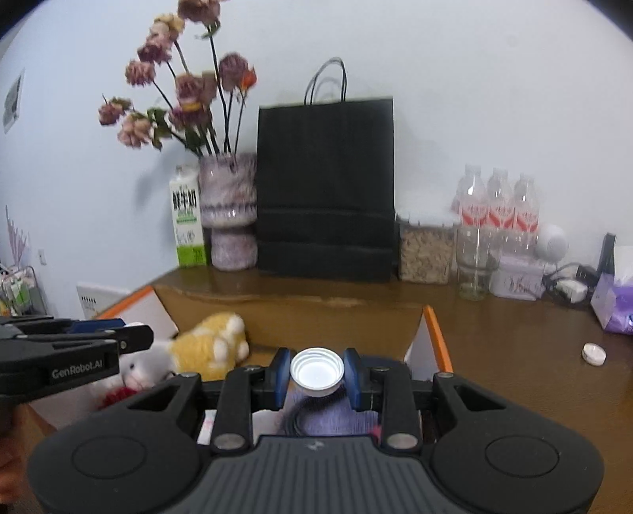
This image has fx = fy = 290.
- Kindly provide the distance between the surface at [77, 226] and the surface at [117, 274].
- About 0.307 metres
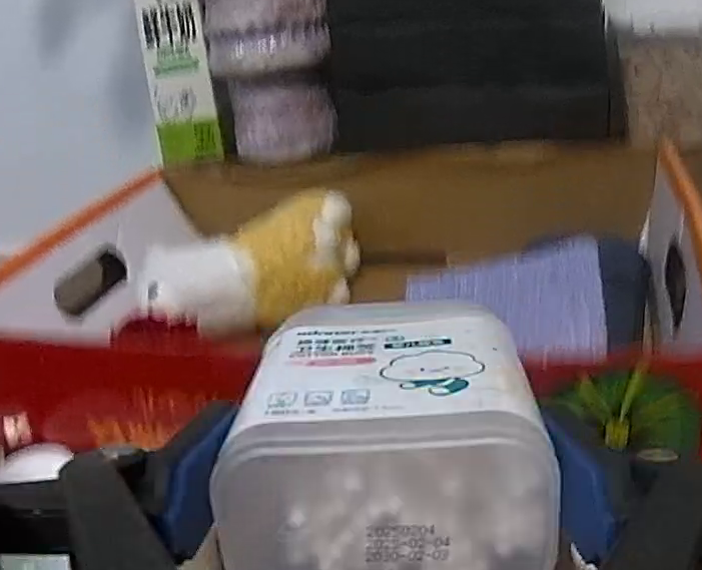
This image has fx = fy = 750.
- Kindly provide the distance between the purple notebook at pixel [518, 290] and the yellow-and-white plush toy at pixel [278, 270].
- About 0.120 metres
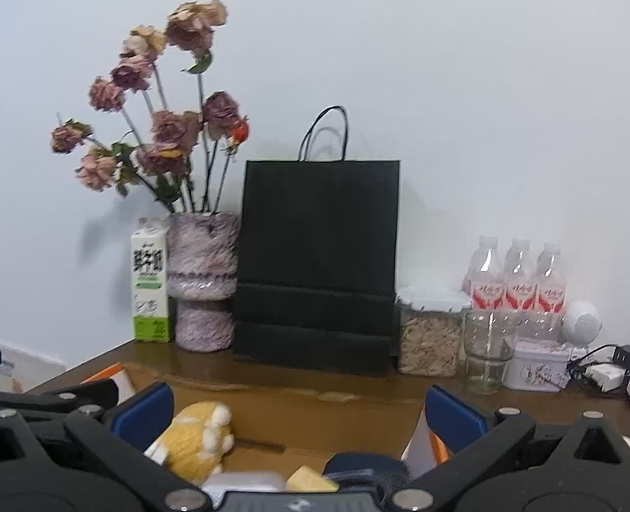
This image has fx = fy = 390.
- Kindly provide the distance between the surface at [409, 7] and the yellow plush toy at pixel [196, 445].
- About 0.780 metres
